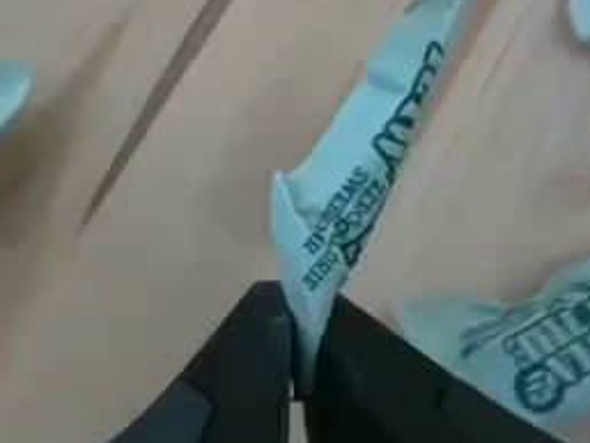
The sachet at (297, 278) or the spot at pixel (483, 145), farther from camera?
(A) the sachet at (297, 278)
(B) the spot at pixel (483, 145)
B

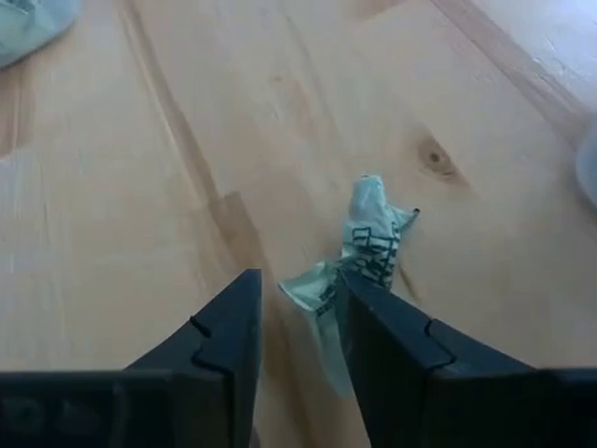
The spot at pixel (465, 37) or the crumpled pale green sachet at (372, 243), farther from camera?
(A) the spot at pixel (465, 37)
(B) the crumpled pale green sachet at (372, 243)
A

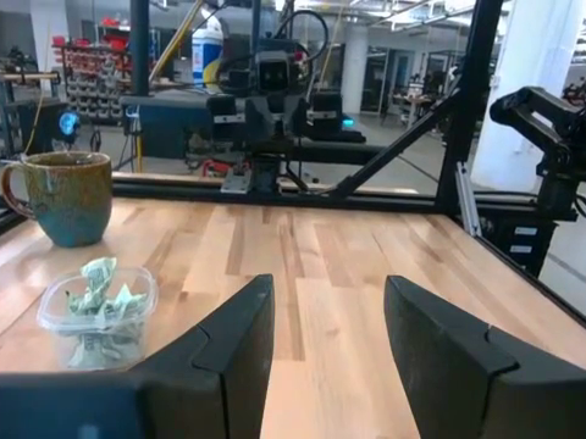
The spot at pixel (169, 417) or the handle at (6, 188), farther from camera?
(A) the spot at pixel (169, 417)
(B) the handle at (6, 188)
B

